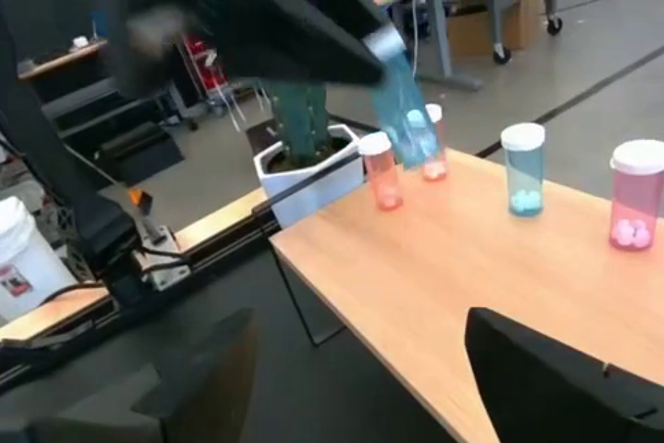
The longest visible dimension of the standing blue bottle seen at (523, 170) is 2.6 in.
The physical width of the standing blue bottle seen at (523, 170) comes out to 1.0 in.
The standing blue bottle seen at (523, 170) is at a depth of 11.9 in.
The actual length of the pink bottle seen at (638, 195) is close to 2.6 in.
